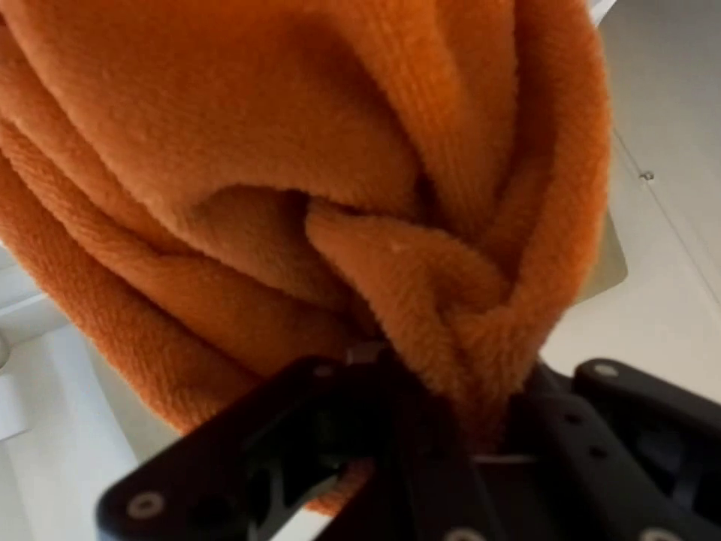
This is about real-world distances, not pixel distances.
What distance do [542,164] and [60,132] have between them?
108 millimetres

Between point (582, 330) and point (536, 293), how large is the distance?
6.080 ft

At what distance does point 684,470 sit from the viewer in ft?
0.356

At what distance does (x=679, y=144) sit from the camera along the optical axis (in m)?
2.004

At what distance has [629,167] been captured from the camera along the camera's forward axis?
6.535 ft

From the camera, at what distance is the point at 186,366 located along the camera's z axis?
0.127 metres

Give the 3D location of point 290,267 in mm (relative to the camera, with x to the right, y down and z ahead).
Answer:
(-17, -1, 129)

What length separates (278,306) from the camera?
134 mm

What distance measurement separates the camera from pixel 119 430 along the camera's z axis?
1.725 m

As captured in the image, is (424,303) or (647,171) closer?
(424,303)

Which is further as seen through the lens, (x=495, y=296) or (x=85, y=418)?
(x=85, y=418)

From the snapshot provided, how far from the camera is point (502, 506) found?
0.086 meters

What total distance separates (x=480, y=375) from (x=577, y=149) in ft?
0.172

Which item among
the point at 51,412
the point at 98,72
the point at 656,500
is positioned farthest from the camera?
the point at 51,412

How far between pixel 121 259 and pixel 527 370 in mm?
94

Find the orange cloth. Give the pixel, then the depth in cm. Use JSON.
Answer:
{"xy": [198, 128], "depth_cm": 10.6}

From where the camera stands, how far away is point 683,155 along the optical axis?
1.991 metres

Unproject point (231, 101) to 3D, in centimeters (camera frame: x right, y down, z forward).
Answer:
(-2.6, -3.4, 10.8)
